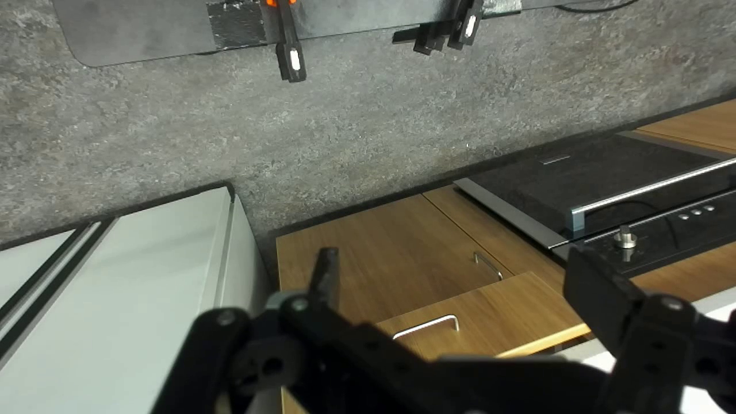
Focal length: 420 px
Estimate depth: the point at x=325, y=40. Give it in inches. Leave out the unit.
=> 46.3
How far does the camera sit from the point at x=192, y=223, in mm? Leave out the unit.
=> 984
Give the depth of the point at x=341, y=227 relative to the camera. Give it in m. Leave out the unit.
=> 1.200
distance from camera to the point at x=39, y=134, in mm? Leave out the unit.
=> 1133
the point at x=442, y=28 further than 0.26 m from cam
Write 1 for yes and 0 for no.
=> 1
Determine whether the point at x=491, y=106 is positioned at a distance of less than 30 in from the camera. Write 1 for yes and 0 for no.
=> 0
